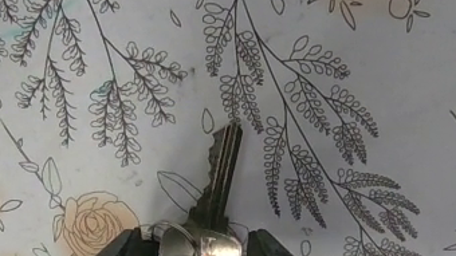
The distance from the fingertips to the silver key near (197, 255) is 1.0 cm.
